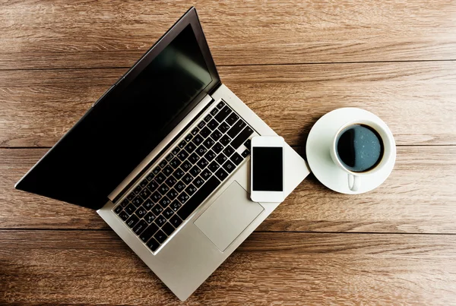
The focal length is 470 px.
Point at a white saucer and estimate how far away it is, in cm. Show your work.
Position in the image: (324, 155)
Edges: (324, 115), (360, 193)
Apparent span = √((360 - 324)² + (193 - 115)²) = 86 px
Actual span ≈ 15.3 cm
Distance from the camera = focal length · actual span / apparent span = 470 · 15.3 / 86 = 83.6 cm
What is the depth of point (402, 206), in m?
0.839
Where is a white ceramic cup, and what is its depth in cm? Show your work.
Position in the image: (371, 171)
Edges: (347, 182), (384, 128)
Apparent span = √((384 - 347)² + (182 - 128)²) = 65 px
Actual span ≈ 10.9 cm
Distance from the camera = focal length · actual span / apparent span = 470 · 10.9 / 65 = 78.8 cm
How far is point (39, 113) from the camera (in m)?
0.899
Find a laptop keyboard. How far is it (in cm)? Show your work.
Position in the image: (185, 175)
Edges: (134, 231), (240, 118)
Apparent span = √((240 - 134)² + (231 - 118)²) = 155 px
Actual span ≈ 27.6 cm
Distance from the camera = focal length · actual span / apparent span = 470 · 27.6 / 155 = 83.7 cm
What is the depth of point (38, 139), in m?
0.893
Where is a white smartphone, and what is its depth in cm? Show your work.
Position in the image: (267, 169)
Edges: (267, 136), (267, 201)
Apparent span = 201 - 136 = 65 px
Actual span ≈ 11.5 cm
Distance from the camera = focal length · actual span / apparent span = 470 · 11.5 / 65 = 83.2 cm
